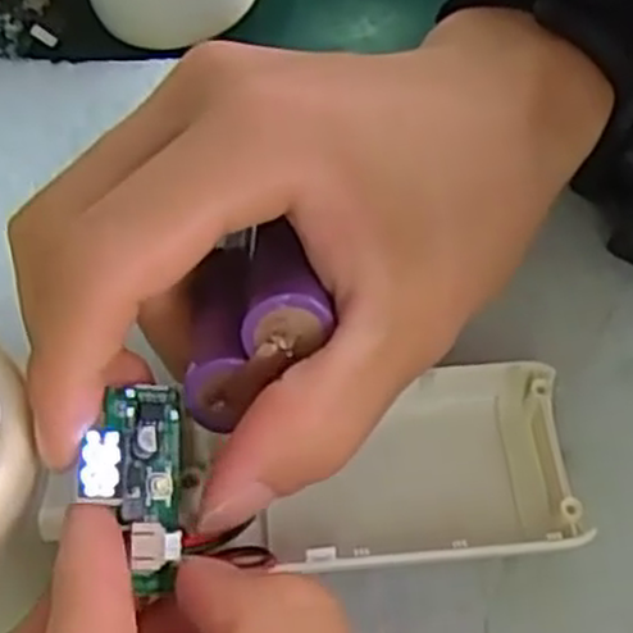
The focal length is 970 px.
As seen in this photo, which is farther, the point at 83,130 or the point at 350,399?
the point at 83,130

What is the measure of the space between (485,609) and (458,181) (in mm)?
94

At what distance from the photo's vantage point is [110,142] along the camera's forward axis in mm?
184

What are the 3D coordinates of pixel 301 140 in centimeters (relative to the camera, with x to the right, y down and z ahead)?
(-0.3, -3.1, 16.9)

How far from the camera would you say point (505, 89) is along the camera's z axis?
205mm

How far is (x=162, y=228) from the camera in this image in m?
0.163

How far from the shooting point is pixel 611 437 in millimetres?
234

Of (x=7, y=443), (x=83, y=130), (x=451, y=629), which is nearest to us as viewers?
(x=7, y=443)

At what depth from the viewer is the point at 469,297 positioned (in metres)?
0.193

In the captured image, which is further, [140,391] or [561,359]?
[561,359]

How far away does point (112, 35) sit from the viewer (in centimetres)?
31.6

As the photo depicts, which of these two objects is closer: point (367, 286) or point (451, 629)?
point (367, 286)

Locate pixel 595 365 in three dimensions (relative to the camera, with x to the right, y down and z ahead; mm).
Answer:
(71, 12, 244)

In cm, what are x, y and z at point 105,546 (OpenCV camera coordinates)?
(-3.5, 3.8, 16.8)

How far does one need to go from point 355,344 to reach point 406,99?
5.0 centimetres

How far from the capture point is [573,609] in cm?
21.4

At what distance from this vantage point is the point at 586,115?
0.218 metres

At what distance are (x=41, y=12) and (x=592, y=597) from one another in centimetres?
24.7

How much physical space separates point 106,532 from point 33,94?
0.171 m

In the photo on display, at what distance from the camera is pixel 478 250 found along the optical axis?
0.633 ft

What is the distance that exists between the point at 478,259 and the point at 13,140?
0.159 meters

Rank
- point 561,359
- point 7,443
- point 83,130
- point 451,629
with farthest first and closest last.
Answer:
point 83,130 → point 561,359 → point 451,629 → point 7,443
